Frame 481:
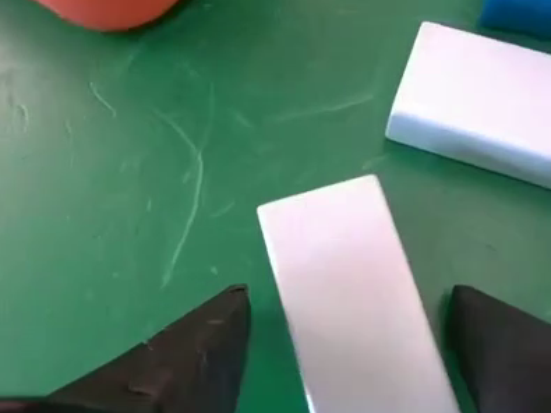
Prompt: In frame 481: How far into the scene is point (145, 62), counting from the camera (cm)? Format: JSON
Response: {"value_cm": 13.0}

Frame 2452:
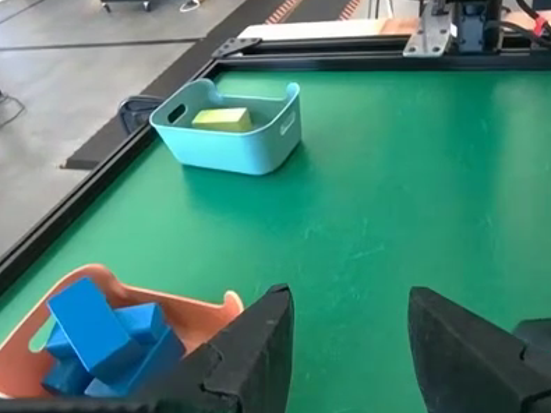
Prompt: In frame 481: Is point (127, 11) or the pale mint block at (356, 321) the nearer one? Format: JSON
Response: {"value": "pale mint block at (356, 321)"}

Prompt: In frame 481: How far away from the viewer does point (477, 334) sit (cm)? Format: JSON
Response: {"value_cm": 8.7}

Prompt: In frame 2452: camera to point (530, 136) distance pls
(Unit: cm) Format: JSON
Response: {"value_cm": 42.0}

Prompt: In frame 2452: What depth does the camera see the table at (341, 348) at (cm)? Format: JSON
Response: {"value_cm": 30.3}

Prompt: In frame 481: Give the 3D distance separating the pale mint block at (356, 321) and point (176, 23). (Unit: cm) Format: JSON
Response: {"value_cm": 9.8}

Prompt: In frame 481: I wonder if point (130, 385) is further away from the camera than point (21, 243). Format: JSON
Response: {"value": false}

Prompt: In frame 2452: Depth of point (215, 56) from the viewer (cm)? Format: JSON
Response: {"value_cm": 71.5}

